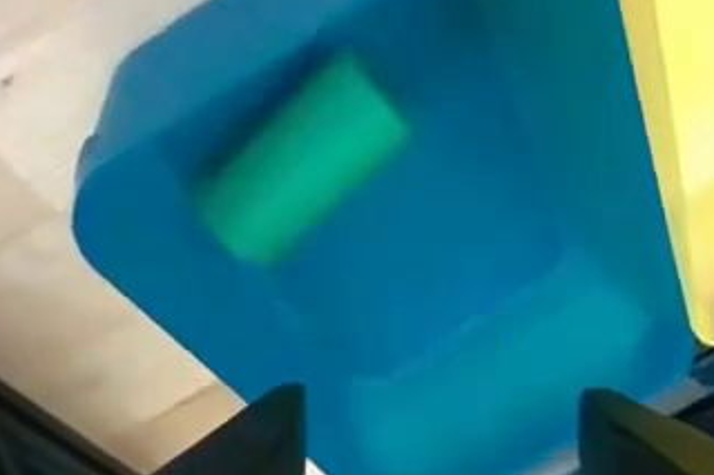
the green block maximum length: 6 cm
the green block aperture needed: 3 cm
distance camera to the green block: 19 cm
